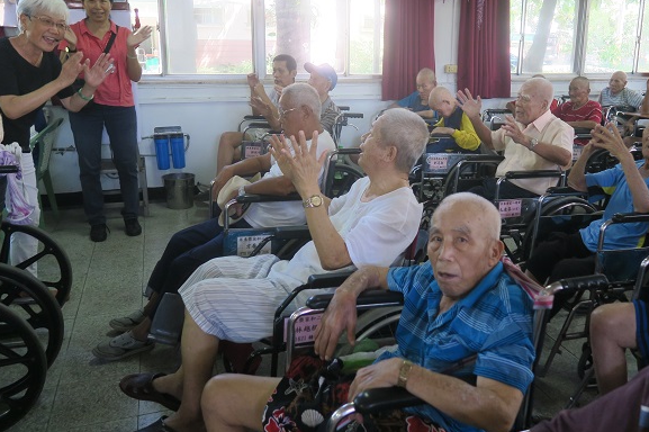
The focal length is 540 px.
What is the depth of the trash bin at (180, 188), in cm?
448.8
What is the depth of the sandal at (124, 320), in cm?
241.6
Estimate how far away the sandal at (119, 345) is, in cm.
229.1
